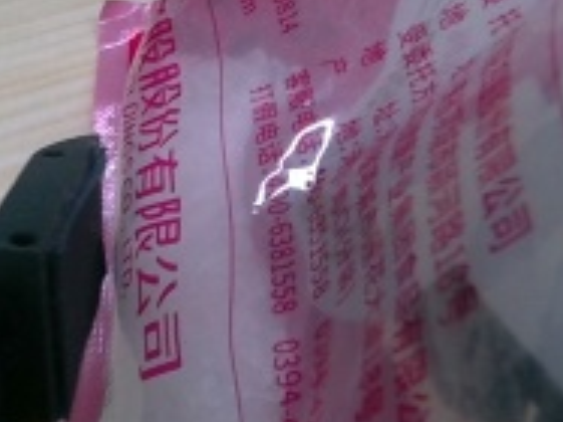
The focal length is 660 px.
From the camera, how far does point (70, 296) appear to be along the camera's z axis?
3.20 inches

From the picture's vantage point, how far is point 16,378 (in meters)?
0.076

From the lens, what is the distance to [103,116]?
16.6cm

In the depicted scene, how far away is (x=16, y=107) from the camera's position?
0.168m

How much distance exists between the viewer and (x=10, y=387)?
0.077 metres

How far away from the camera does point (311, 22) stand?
131 mm

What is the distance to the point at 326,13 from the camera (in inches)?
5.09

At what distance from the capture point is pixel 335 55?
0.406 ft

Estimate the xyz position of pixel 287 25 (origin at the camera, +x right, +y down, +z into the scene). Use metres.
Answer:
(0.001, -0.038, 0.133)

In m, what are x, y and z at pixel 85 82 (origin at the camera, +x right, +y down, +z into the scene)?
(-0.054, -0.035, 0.173)

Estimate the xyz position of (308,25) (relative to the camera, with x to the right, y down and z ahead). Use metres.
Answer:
(0.005, -0.037, 0.131)

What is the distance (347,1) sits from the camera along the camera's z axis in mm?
127
